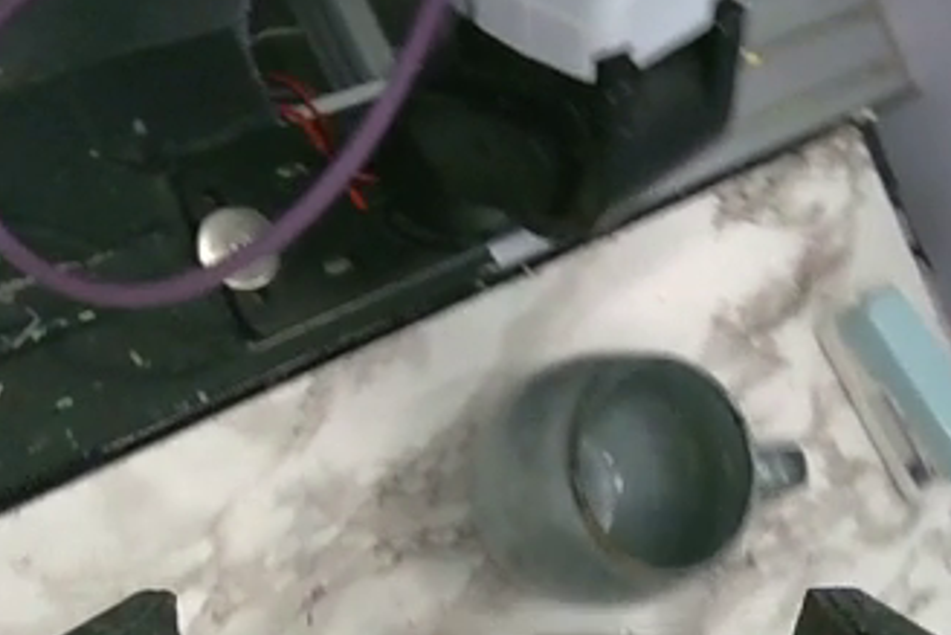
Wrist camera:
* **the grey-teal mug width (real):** 10.1 cm
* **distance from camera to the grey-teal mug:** 45.9 cm
